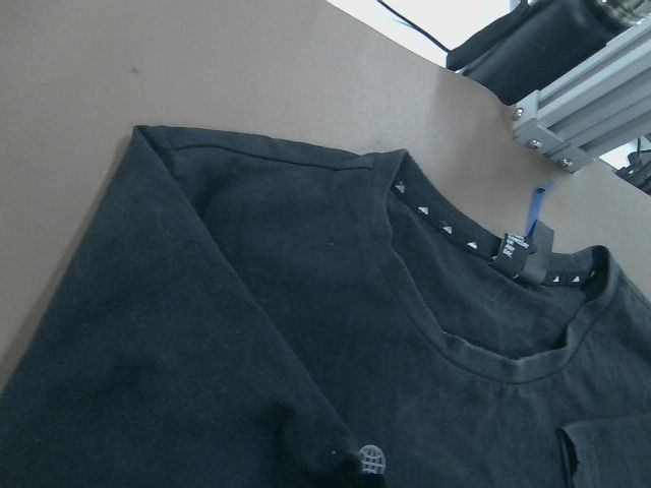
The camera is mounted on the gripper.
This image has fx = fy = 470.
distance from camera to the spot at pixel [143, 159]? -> around 0.231 m
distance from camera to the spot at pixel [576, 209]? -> around 0.368 m
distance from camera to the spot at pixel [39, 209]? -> around 0.212 m
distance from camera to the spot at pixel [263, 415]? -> around 0.229 m
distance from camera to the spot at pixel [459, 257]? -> around 0.305 m
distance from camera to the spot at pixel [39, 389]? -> around 0.191 m
